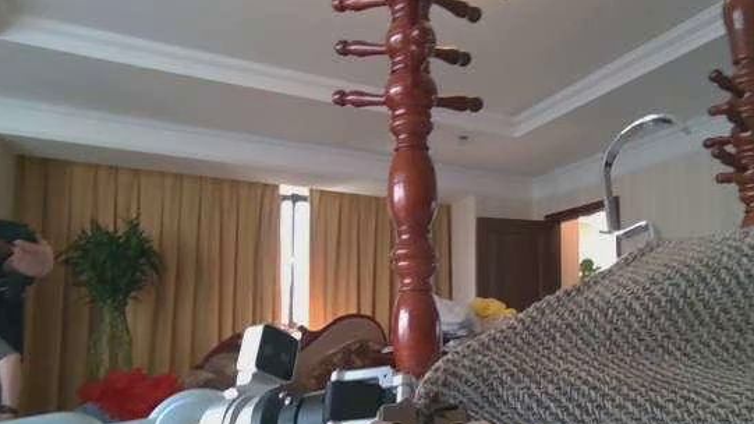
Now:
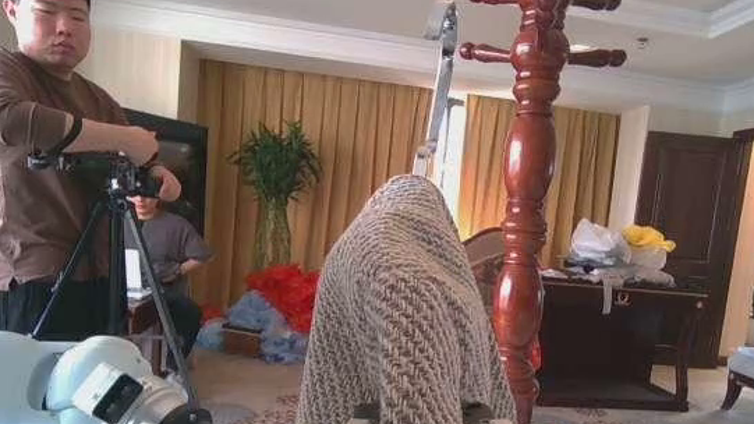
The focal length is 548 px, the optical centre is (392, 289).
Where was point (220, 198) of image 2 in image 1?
[44, 304]
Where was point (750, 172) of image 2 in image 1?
[562, 249]
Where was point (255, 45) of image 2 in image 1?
[85, 140]
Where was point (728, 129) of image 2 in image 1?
[539, 213]
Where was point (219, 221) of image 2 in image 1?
[42, 329]
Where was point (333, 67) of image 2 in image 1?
[172, 164]
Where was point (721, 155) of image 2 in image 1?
[538, 235]
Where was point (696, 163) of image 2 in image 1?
[519, 244]
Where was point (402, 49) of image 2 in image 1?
[243, 146]
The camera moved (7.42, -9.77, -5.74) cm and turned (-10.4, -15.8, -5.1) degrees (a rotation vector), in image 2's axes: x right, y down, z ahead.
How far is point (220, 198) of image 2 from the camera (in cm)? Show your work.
In image 1: (44, 304)
Lens distortion: small
Without the rotation = (44, 304) rotated by (10.4, 15.8, 5.1) degrees = (229, 186)
Shift in y = 186 - 198 = -12 px
Pixels from centre = 186 - 289 = -103 px
Depth = (focal length · move down - pixels from centre · move ahead) / shift = (548 · (-9.77) - (-103) · (-5.74)) / (-12) = (-5353.96 - 591.22) / (-12) = -5945.18 / (-12) = 495.4 cm
